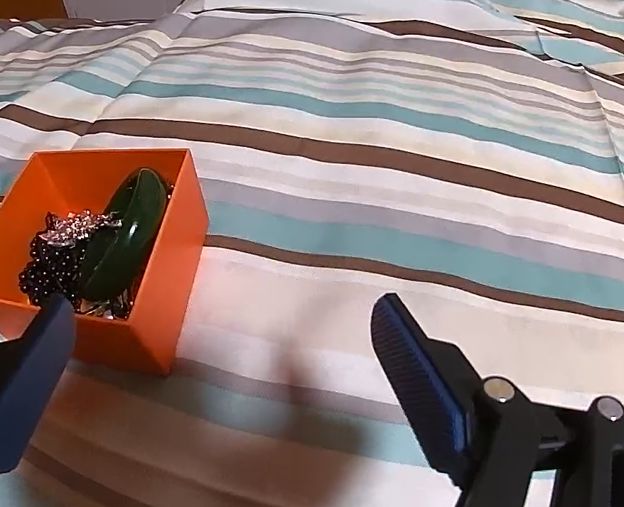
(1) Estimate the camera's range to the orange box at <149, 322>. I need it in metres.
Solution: About 0.166 m
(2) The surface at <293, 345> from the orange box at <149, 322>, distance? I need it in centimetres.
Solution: About 7.0 cm
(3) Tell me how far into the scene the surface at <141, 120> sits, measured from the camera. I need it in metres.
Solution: About 0.300 m
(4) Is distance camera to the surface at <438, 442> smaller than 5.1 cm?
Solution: Nope
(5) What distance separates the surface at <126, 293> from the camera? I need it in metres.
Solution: About 0.179 m
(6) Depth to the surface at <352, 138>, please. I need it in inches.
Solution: About 11.5 in
